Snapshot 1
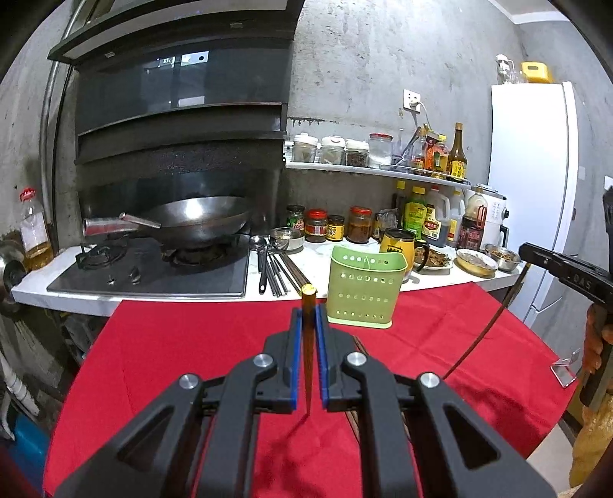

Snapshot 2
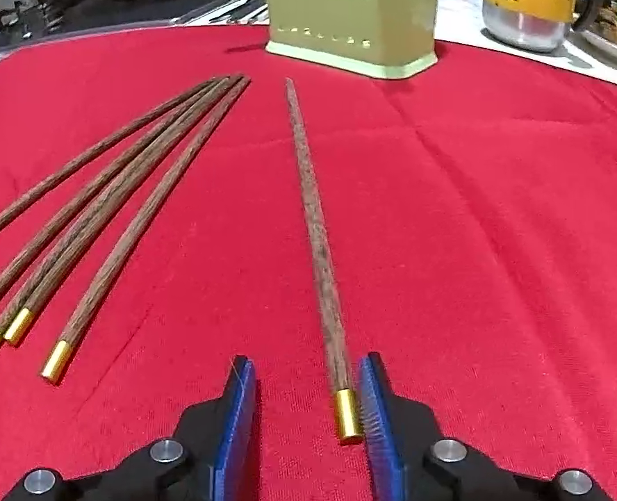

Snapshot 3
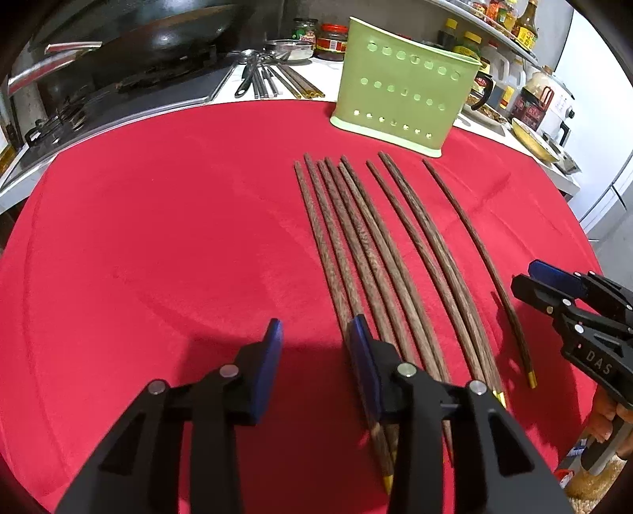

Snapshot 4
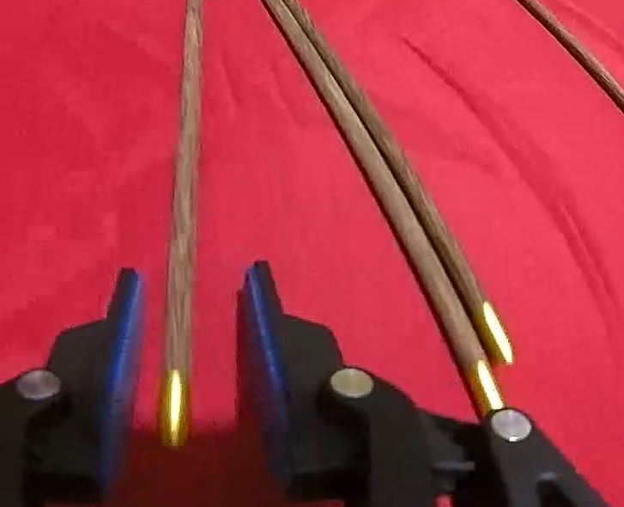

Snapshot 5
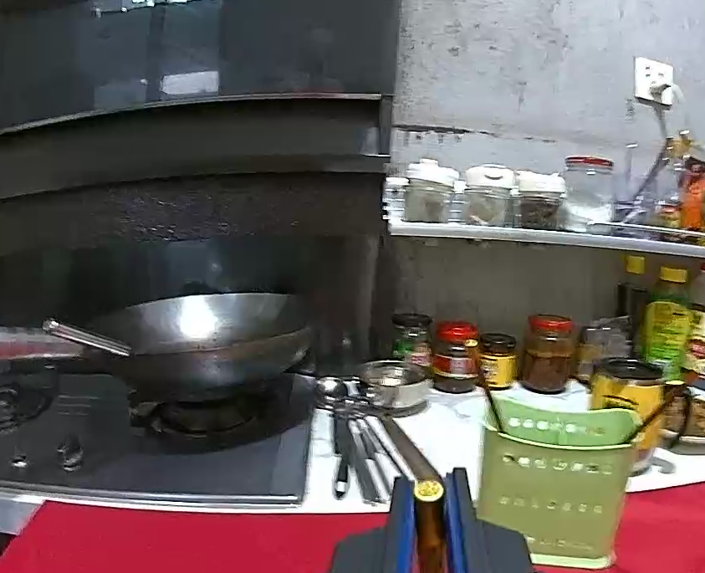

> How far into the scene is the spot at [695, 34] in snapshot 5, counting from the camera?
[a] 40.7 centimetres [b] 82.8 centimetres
[b]
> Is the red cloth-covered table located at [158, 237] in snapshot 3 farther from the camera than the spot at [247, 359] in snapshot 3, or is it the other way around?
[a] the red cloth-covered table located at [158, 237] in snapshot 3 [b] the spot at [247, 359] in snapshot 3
[a]
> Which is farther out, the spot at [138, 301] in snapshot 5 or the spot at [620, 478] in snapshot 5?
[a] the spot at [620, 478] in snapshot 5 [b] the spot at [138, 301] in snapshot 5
[b]
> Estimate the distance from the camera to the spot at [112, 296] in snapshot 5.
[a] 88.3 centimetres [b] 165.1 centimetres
[a]
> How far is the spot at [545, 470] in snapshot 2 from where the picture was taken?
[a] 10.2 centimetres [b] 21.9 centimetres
[a]
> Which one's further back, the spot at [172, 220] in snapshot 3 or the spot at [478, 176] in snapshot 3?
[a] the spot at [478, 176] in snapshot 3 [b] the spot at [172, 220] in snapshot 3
[a]
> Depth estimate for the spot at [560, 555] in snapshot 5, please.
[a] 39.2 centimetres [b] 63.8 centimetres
[a]
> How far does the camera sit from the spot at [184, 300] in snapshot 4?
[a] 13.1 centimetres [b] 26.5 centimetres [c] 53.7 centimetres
[a]
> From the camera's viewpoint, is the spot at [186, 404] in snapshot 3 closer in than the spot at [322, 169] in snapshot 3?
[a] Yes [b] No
[a]
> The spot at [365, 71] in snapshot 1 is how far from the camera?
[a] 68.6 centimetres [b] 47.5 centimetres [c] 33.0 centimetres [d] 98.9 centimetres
[a]
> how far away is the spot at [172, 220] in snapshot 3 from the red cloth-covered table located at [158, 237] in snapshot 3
1.7 centimetres
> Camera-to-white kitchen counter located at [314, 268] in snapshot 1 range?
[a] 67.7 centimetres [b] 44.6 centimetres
[a]
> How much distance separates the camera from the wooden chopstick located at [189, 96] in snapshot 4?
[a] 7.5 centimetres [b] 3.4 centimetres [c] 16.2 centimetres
[c]
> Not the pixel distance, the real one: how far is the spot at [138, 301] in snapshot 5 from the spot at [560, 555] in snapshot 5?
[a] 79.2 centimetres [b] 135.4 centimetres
[a]
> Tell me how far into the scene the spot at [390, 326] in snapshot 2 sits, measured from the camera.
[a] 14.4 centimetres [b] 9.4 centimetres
[a]
